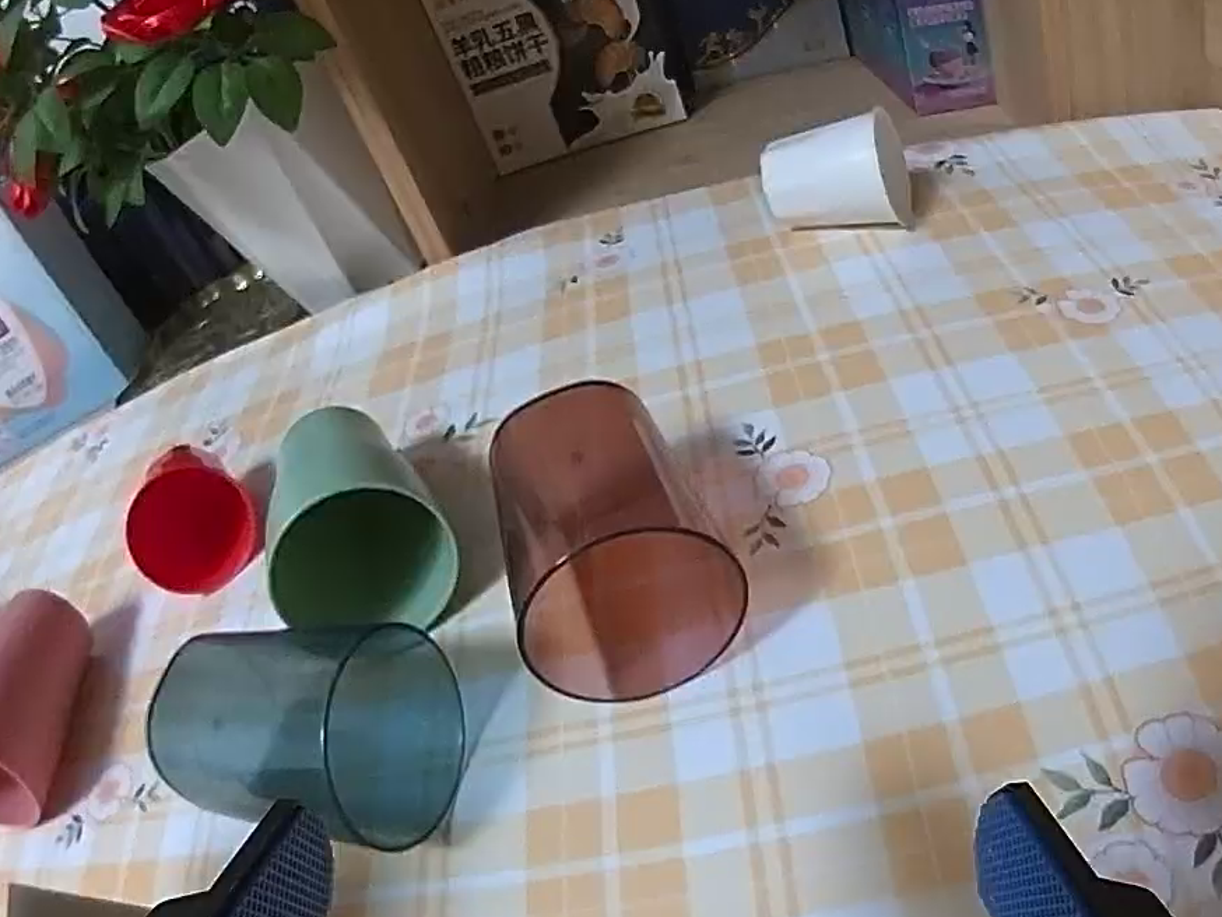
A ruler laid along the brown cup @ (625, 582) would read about 106mm.
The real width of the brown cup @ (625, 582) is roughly 58mm.
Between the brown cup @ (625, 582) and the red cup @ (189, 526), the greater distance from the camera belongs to the red cup.
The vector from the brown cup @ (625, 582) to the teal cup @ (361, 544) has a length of 144mm.
